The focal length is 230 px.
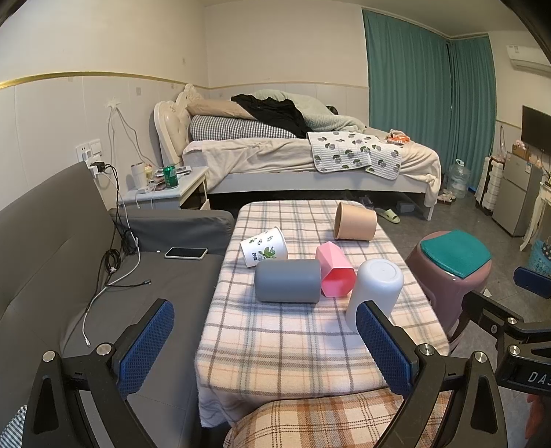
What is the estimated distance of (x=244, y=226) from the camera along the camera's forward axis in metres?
0.603

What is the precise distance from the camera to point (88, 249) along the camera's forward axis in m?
0.606

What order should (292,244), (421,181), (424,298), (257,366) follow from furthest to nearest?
(421,181) → (292,244) → (424,298) → (257,366)

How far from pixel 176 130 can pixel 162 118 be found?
0.519ft

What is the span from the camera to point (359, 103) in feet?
8.382

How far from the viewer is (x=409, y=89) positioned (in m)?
2.402

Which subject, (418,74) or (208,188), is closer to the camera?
(208,188)

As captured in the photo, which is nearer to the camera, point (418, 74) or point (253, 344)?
point (253, 344)

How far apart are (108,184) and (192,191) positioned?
0.465 m

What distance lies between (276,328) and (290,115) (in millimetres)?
1633

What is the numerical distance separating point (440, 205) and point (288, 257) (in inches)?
91.00

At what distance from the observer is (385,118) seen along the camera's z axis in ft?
8.666

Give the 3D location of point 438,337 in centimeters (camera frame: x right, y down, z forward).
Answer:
(26.9, 17.7, 26.2)

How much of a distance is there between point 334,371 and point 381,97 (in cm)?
328.6

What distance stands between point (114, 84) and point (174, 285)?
44.56 inches

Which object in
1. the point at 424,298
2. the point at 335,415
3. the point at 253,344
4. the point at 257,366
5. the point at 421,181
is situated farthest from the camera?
the point at 421,181

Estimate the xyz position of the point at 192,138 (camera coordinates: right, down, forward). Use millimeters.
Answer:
(-641, -679, 1595)

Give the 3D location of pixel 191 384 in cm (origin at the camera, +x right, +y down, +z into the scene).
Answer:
(-18.8, 36.1, 39.2)

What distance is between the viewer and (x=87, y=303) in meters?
0.545

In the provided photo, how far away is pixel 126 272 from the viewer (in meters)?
0.723

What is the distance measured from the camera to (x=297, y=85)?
97.36 inches

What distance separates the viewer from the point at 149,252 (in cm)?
83.6

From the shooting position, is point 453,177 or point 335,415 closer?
point 335,415
